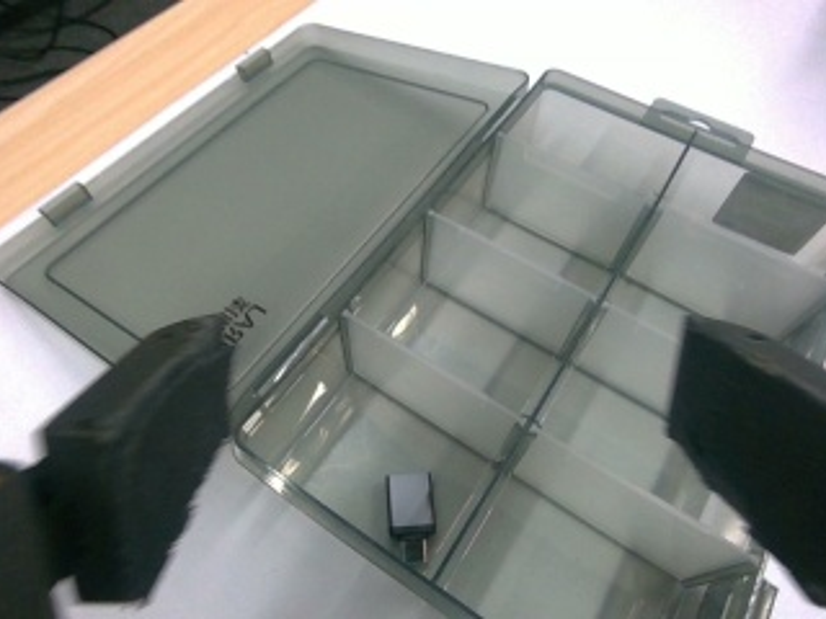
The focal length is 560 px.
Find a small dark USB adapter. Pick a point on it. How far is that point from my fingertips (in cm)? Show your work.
Where the fingertips would meet: at (448, 346), depth ≈ 11.4 cm
Small dark USB adapter: at (409, 488), depth ≈ 17.5 cm
Forward = object depth - fingertip depth = 17.5 - 11.4 = 6.1 cm
Right of the fingertips ≈ -0.7 cm
Down from the fingertips ≈ 4.8 cm
Straight-line distance = sqrt(forward^2 + right^2 + down^2) = sqrt(6.1^2 + (-0.7)^2 + 4.8^2) = 7.8 cm
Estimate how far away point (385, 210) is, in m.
0.24
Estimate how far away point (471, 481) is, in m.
0.18
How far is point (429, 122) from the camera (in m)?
0.26
